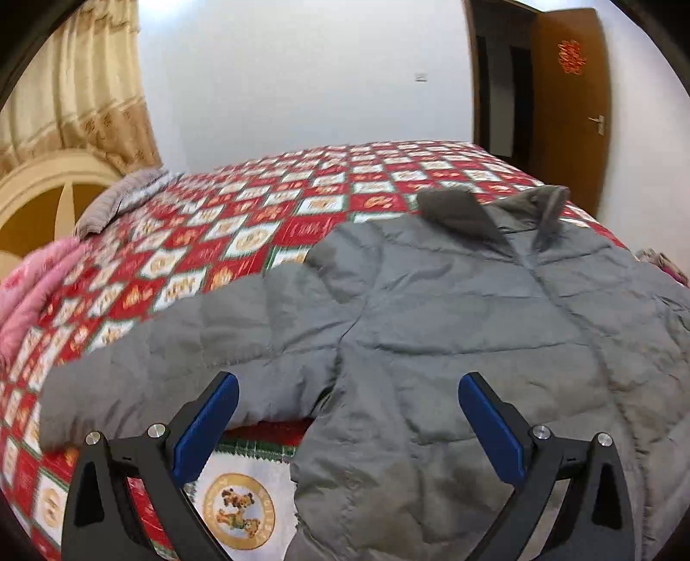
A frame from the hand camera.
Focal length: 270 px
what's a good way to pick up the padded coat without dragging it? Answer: grip it firmly near the collar and lift it straight up so the sleeves don't drag.
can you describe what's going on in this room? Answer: a grey padded jacket is spread out on a bed with a red and white checkered cover, with two gripper fingers with blue pads in front of it. pillows lie by a curved headboard on the left, next to a beige curtain. at the back there's a pale wall and an open brown door with a red decoration on it.
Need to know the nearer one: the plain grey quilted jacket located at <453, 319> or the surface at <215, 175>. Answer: plain grey quilted jacket located at <453, 319>
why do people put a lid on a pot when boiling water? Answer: the lid traps heat and steam, so the water boils faster.
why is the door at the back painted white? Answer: it isn't white, it's brown.
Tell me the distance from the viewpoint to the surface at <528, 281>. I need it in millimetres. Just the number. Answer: 226
